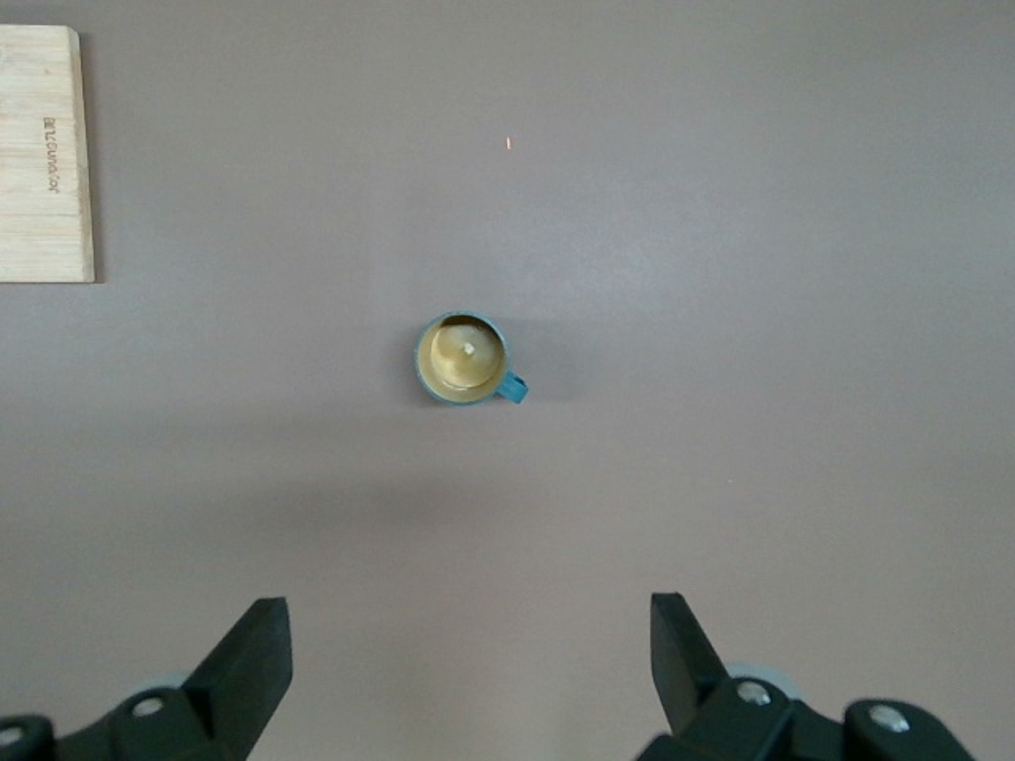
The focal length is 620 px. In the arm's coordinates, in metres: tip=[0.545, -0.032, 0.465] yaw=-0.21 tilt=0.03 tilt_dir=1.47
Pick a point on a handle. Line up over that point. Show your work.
Handle: pixel (513, 387)
Going straight down, the gripper lands at: (498, 404)
Error right in the image: about 0.014 m
Error up in the image: about 0.019 m
Image right, in the arm's axes = (cos(yaw), sin(yaw)) = (cos(-0.21), sin(-0.21)) = (0.978, -0.208)
Image up, in the arm's axes = (-sin(yaw), cos(yaw)) = (0.208, 0.978)
Move = error right * image right + error up * image up = 0.014 * (0.978, -0.208) + 0.019 * (0.208, 0.978) = (0.018, 0.016) m
Goal = tip + move = (0.545, -0.032) + (0.018, 0.016) = (0.563, -0.016) m
Distance to move = sqrt(0.018^2 + 0.016^2) = 0.024 m
Lined up before moving (within 0.02 m)? 0.024 >= 0.02, so no
